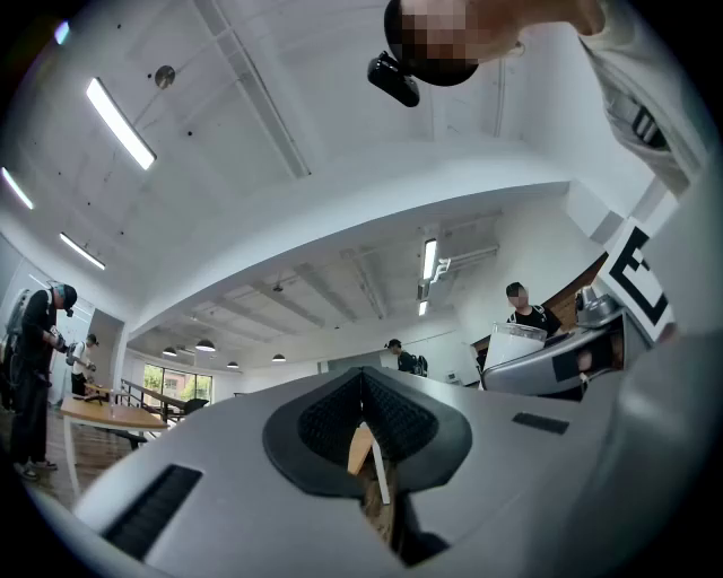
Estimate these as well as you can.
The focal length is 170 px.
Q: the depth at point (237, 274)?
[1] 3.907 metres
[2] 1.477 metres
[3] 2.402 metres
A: 2
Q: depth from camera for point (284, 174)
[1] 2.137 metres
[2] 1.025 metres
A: 1
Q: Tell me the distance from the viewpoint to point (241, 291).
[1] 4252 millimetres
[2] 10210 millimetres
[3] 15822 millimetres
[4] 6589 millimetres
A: 1
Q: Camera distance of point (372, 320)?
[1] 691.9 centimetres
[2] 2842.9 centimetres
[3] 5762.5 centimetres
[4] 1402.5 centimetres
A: 1
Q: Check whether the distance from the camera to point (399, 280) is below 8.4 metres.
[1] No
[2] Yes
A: 2
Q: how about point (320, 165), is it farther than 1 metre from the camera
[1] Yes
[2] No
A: 1
